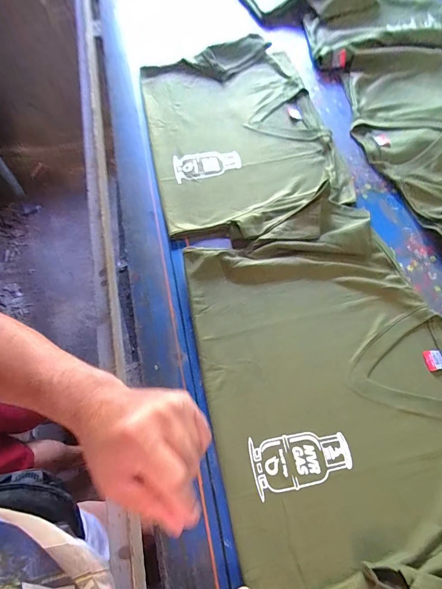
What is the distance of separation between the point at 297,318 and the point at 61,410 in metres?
0.359

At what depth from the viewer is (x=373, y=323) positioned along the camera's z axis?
513 millimetres

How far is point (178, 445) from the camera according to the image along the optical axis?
0.253 m

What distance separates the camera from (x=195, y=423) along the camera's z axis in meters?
0.291

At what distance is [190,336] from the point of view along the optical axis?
52.4cm

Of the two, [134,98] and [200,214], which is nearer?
[200,214]

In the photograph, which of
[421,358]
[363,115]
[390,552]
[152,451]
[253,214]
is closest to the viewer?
[152,451]

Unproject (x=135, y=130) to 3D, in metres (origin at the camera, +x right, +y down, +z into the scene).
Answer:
(-0.175, -0.323, 0.785)

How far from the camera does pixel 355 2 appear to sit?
90.4 centimetres

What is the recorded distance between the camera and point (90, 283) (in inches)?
67.88

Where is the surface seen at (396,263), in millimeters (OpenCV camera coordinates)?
(287, -41, 566)

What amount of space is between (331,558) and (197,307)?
14.73 inches

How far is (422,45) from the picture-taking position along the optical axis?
2.768 feet

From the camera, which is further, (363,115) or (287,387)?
(363,115)

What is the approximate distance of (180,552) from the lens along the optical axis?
380 mm

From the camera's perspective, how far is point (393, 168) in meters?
0.668

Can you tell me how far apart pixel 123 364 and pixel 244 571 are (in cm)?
31.9

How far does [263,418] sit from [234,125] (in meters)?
0.614

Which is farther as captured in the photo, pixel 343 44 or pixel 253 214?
pixel 343 44

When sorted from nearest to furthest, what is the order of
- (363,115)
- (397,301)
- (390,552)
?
1. (390,552)
2. (397,301)
3. (363,115)

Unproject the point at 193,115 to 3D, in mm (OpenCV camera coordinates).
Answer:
(-57, -360, 799)

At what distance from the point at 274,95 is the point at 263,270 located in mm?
445

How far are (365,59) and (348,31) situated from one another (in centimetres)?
9.8
